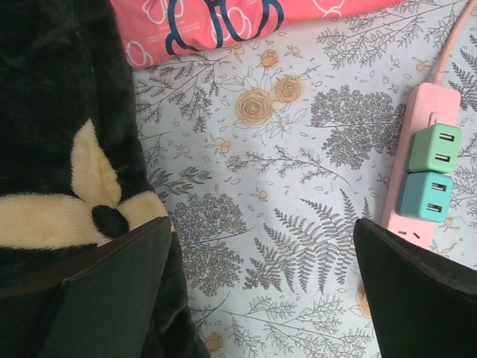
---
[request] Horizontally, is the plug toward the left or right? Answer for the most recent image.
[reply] right
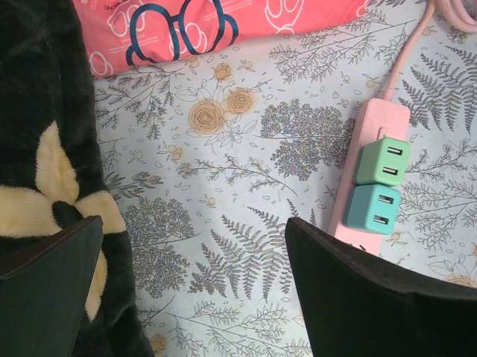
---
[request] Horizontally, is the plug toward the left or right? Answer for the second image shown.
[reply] right
